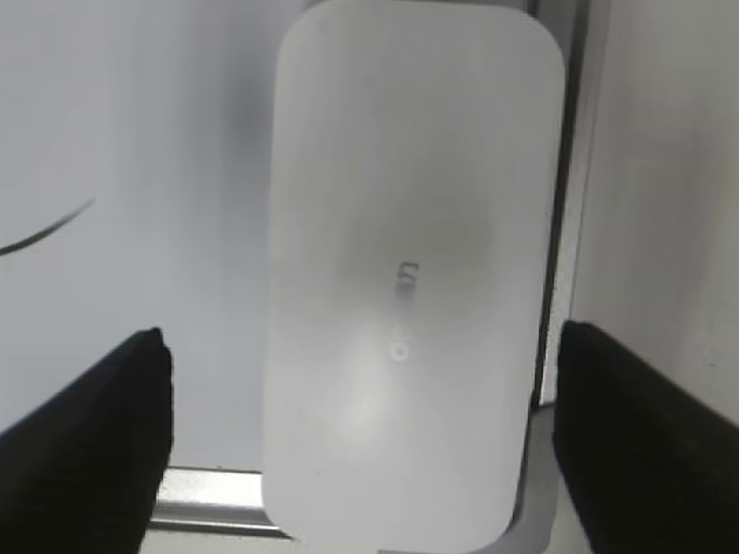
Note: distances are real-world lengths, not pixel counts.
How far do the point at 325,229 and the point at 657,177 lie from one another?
9.2 cm

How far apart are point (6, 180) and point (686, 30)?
0.579 feet

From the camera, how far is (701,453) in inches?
3.23

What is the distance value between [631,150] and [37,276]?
0.522 feet

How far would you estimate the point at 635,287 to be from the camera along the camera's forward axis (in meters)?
0.184

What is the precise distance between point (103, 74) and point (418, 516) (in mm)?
132

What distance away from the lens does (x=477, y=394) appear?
0.496ft

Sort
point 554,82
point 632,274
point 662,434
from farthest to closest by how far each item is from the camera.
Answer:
1. point 632,274
2. point 554,82
3. point 662,434

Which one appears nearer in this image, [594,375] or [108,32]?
[594,375]

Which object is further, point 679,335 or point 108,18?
point 679,335

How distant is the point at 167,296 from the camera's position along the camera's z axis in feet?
0.590

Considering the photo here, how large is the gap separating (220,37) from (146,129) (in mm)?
30

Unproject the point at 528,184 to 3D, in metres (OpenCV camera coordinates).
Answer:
(0.033, -0.019, 0.141)

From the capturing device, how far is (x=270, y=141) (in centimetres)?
16.8

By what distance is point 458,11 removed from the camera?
0.448 feet

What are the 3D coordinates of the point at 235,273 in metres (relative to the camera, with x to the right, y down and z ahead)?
(-0.035, -0.001, 0.178)

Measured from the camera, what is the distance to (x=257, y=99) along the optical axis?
0.165m

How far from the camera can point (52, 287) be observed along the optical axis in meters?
0.180

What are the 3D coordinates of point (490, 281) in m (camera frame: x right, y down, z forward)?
(0.026, 0.001, 0.144)

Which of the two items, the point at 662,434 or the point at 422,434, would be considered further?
the point at 422,434

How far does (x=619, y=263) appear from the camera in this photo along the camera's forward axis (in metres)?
0.182

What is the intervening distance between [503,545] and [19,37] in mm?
183

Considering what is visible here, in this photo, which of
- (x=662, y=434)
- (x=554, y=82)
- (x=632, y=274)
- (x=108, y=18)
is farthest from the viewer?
(x=632, y=274)
